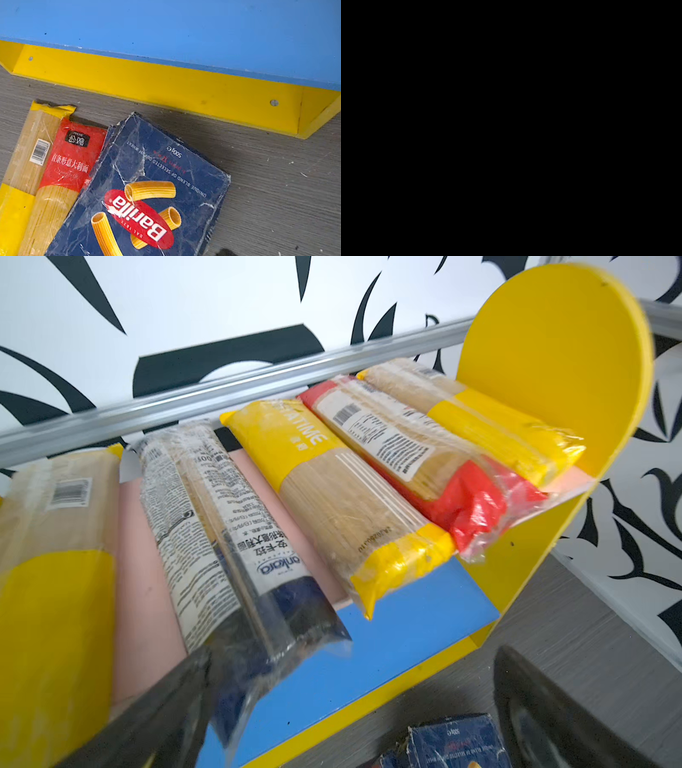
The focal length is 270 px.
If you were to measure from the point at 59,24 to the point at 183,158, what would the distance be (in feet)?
0.780

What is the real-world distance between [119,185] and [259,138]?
8.36 inches

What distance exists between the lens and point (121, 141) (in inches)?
13.44

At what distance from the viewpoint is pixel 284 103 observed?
1.446 ft

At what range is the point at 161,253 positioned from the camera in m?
0.323

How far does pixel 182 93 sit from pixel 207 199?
6.46 inches

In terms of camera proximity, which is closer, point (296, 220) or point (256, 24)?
point (256, 24)

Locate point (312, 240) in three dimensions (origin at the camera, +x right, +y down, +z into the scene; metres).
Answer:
(0.154, 0.120, 0.400)

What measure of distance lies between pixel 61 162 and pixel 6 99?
20.2cm

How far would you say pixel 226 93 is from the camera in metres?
0.450

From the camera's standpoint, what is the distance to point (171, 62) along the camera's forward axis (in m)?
0.328

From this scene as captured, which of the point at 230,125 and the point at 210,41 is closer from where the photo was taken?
the point at 210,41

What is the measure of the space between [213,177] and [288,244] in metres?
0.119

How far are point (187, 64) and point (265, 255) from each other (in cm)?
23.7

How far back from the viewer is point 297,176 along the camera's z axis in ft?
1.384

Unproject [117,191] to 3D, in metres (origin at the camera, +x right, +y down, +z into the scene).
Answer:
(-0.065, 0.072, 0.331)

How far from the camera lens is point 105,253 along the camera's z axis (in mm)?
312

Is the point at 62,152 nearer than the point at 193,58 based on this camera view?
No

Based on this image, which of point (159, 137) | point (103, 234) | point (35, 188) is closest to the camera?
point (103, 234)

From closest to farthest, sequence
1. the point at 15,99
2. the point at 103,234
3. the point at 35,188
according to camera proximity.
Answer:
the point at 103,234 < the point at 35,188 < the point at 15,99

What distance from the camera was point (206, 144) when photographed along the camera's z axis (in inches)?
17.27

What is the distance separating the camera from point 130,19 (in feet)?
1.135

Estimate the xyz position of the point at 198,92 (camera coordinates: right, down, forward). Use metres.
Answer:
(0.038, -0.052, 0.453)
